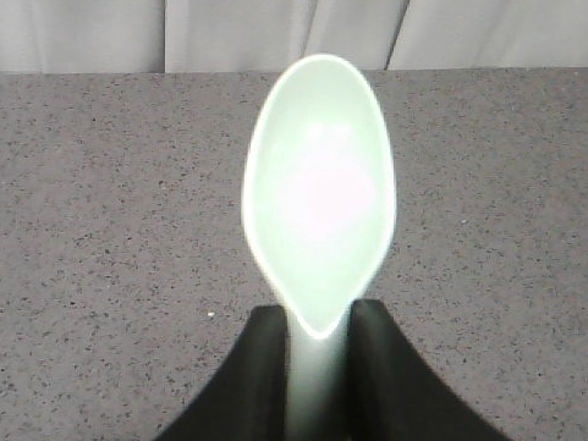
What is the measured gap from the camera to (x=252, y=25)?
0.563 metres

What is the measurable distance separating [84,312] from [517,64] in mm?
523

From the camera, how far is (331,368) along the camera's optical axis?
116 mm

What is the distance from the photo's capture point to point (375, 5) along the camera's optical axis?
0.569 m

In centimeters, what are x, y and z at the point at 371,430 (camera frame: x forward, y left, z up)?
(9.3, -1.2, -3.2)

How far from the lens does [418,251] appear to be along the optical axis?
49.2 cm

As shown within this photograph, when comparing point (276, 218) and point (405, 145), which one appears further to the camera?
point (405, 145)

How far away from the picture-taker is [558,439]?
1.350 ft

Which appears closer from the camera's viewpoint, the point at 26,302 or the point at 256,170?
the point at 256,170

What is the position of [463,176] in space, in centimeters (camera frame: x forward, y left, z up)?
(55.1, -15.6, 4.0)

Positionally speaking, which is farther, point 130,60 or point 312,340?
point 130,60

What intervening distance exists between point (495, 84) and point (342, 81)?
0.555 metres

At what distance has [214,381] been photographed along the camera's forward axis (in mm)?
89

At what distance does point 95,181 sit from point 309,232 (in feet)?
1.277

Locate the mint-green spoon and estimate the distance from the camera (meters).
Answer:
(319, 196), 0.137 meters

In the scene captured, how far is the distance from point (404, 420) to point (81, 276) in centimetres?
39.3

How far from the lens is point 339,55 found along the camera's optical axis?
602 mm

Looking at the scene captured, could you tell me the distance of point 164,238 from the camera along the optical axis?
0.465m
